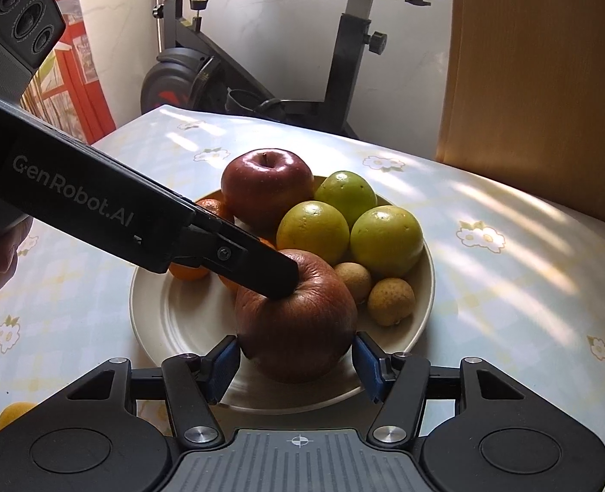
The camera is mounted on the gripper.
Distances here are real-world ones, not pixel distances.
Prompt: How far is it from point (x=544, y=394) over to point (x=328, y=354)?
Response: 150 millimetres

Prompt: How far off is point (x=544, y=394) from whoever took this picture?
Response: 140 millimetres

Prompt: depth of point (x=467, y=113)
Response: 316 millimetres

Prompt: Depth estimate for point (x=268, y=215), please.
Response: 226 millimetres

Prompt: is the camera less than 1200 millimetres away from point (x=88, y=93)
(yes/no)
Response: Yes

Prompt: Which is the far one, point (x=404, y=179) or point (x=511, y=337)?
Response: Point (x=404, y=179)

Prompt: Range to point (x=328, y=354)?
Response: 119 millimetres

